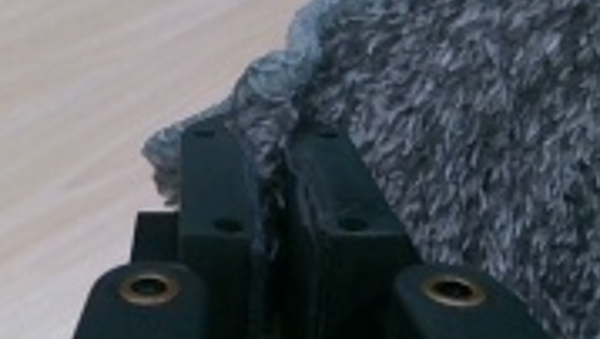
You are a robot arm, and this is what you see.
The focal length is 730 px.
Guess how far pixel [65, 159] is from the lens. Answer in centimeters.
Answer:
Its depth is about 27.3 cm.
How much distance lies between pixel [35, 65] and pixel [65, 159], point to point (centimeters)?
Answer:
6.3 cm
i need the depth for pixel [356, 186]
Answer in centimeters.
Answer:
8.4 cm, roughly.
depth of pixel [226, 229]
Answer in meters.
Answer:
It's roughly 0.079 m from the lens.
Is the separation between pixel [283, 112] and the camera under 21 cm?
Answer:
yes
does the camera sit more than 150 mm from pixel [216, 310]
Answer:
no
